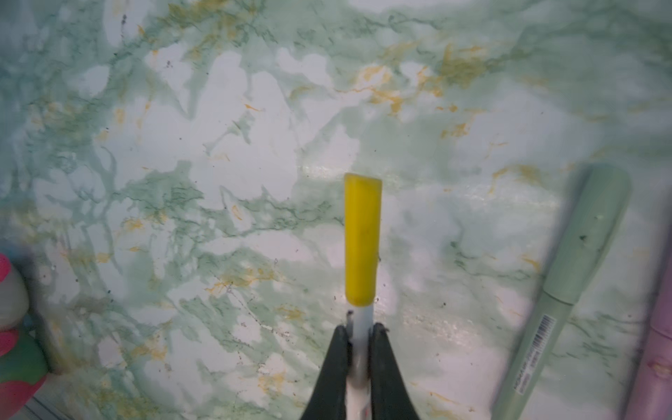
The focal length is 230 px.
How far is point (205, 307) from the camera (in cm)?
19.9
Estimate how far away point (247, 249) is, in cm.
17.6
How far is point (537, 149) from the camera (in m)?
0.111
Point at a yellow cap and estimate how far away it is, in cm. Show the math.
Pixel: (362, 289)
Opposite edges: (345, 239), (378, 239)
Size in the image = 378 - 345 = 33 px
Real size ≈ 1.0 cm
Depth = focal length · real size / size in the image = 230 · 1.0 / 33 = 7.0 cm
